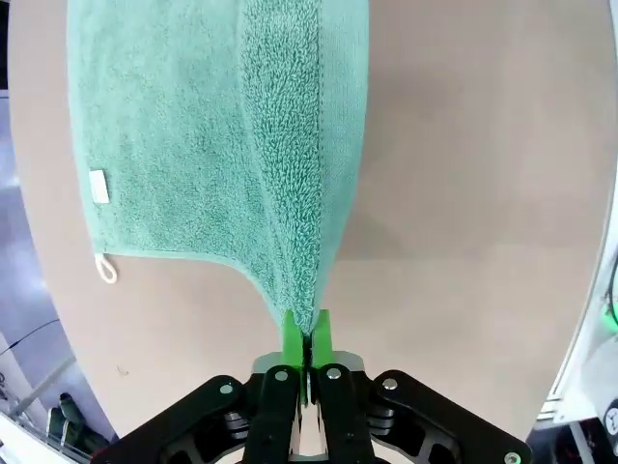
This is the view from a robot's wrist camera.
Compare the cloth near [194, 144] with the spot at pixel [462, 28]: which one is closer to the camera? Return JSON. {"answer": "spot at pixel [462, 28]"}
Compare the spot at pixel [144, 48] with the spot at pixel [120, 400]: which one is closer to the camera? Return JSON. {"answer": "spot at pixel [144, 48]"}
Which is closer to the camera if you compare the spot at pixel [560, 223] and the spot at pixel [219, 253]? Return JSON. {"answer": "spot at pixel [560, 223]"}
What distance is the spot at pixel [578, 321] from the camera at? [centimeters] Return JSON. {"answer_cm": 23.5}
Now find how far the spot at pixel [219, 253] is from the cloth near [194, 144]. [centimeters] Return JSON. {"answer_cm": 9.1}
Please report the distance between the lens and the spot at pixel [57, 23]. [centimeters] Return JSON. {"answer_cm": 23.8}
